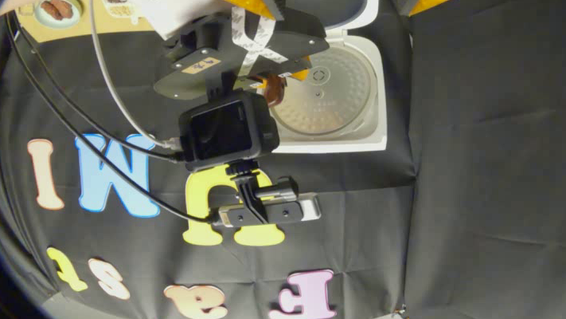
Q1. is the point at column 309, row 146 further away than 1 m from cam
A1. no

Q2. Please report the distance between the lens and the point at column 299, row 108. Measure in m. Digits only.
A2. 0.471

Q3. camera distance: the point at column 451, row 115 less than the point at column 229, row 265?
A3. yes

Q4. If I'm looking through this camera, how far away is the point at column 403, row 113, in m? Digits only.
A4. 0.891

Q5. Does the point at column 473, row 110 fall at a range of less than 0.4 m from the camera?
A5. no

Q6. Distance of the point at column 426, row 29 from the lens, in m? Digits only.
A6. 0.721

